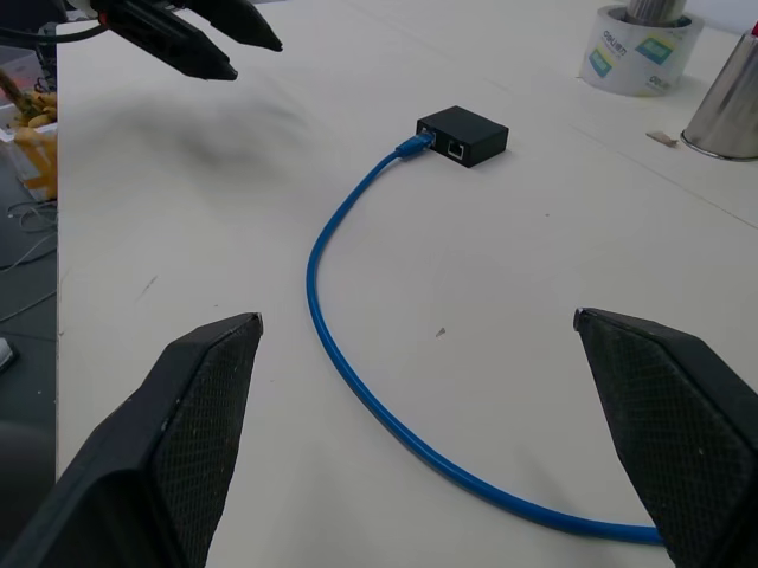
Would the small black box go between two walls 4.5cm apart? No
